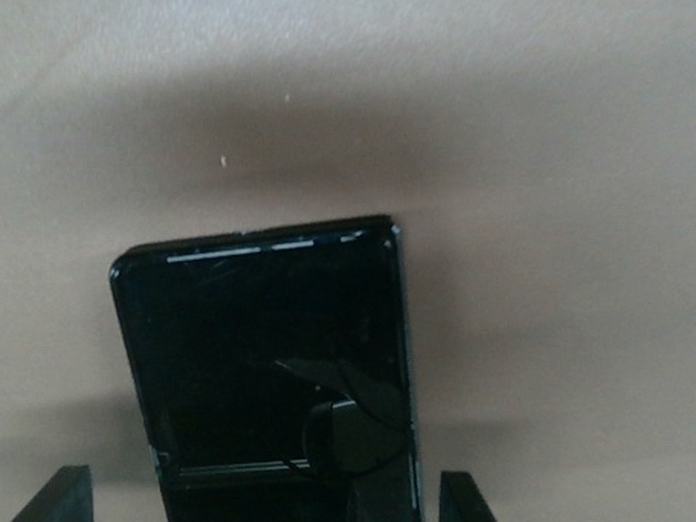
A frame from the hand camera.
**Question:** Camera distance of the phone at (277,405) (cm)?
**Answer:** 15.0 centimetres

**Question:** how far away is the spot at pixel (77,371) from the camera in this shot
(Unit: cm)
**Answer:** 15.5 centimetres

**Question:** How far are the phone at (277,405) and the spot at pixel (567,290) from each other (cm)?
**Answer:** 8.0 centimetres

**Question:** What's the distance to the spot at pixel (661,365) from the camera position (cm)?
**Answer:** 16.4 centimetres

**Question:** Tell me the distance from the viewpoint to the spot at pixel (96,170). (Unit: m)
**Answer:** 0.138 metres

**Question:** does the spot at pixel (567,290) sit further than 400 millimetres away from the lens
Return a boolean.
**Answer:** false

